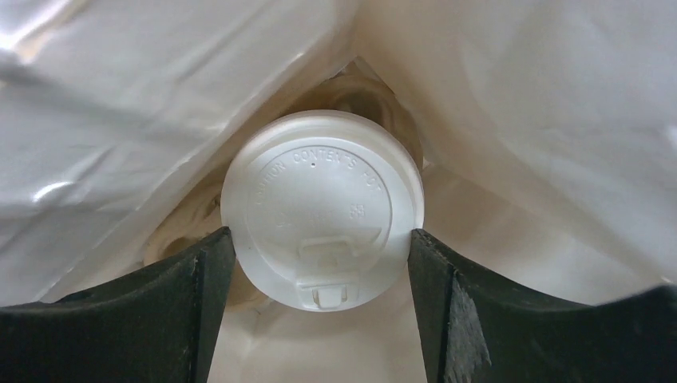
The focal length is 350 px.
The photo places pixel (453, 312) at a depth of 9.2 cm.
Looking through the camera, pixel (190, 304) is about 10.0 cm away.
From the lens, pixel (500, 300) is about 7.1 cm away.
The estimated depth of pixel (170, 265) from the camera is 9.9 cm.
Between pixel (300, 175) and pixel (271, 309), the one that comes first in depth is pixel (300, 175).
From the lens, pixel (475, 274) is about 9.2 cm away.
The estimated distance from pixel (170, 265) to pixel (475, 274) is 8.5 cm.
